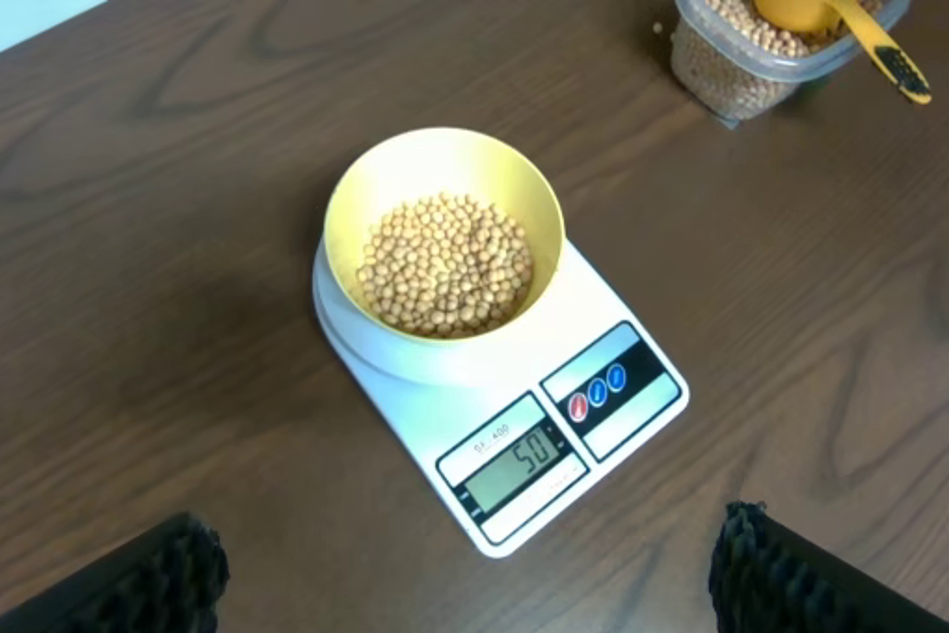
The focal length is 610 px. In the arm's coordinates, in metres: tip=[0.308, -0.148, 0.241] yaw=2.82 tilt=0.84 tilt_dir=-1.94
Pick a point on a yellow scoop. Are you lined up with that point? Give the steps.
Yellow scoop: pixel (882, 49)
Spot straight below the gripper: (444, 572)
Error right in the picture: about 0.256 m
Error up in the picture: about 0.295 m
Picture right, in the arm's axes = (cos(yaw), sin(yaw)) = (cos(2.82), sin(2.82)) = (-0.949, 0.316)
Picture up, in the arm's axes = (-sin(yaw), cos(yaw)) = (-0.316, -0.949)
Move = error right * picture right + error up * picture up = 0.256 * (-0.949, 0.316) + 0.295 * (-0.316, -0.949) = (-0.336, -0.199) m
New position = tip + move = (0.308, -0.148) + (-0.336, -0.199) = (-0.028, -0.347) m
Distance to move = sqrt((-0.336)^2 + (-0.199)^2) = 0.391 m
Lined up (within 0.02 m)? 0.391 >= 0.02, so no
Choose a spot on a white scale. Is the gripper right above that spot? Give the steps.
White scale: pixel (518, 412)
Spot straight below the gripper: (444, 572)
Error right in the picture: about 0.039 m
Error up in the picture: about 0.083 m
Picture right, in the arm's axes = (cos(yaw), sin(yaw)) = (cos(2.82), sin(2.82)) = (-0.949, 0.316)
Picture up, in the arm's axes = (-sin(yaw), cos(yaw)) = (-0.316, -0.949)
Move = error right * picture right + error up * picture up = 0.039 * (-0.949, 0.316) + 0.083 * (-0.316, -0.949) = (-0.063, -0.066) m
New position = tip + move = (0.308, -0.148) + (-0.063, -0.066) = (0.245, -0.214) m
Distance to move = sqrt((-0.063)^2 + (-0.066)^2) = 0.091 m
Lined up (within 0.02 m)? 0.091 >= 0.02, so no
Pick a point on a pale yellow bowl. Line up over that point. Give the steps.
Pale yellow bowl: pixel (427, 161)
Spot straight below the gripper: (444, 572)
Error right in the picture: about -0.016 m
Error up in the picture: about 0.210 m
Picture right, in the arm's axes = (cos(yaw), sin(yaw)) = (cos(2.82), sin(2.82)) = (-0.949, 0.316)
Picture up, in the arm's axes = (-sin(yaw), cos(yaw)) = (-0.316, -0.949)
Move = error right * picture right + error up * picture up = -0.016 * (-0.949, 0.316) + 0.210 * (-0.316, -0.949) = (-0.051, -0.204) m
New position = tip + move = (0.308, -0.148) + (-0.051, -0.204) = (0.257, -0.352) m
Distance to move = sqrt((-0.051)^2 + (-0.204)^2) = 0.210 m
Lined up before moving (within 0.02 m)? 0.210 >= 0.02, so no
